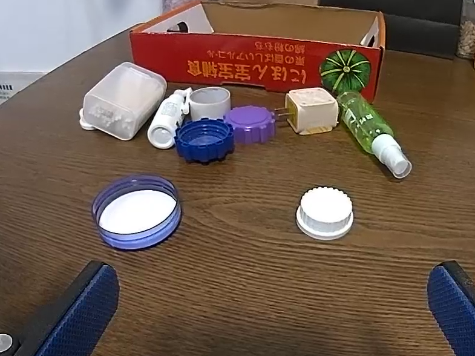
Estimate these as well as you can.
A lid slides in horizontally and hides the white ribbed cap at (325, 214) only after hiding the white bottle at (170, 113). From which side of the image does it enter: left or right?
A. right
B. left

B.

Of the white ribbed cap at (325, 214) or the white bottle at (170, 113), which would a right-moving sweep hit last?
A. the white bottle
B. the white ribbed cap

B.

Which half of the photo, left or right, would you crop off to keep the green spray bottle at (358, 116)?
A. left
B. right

A.

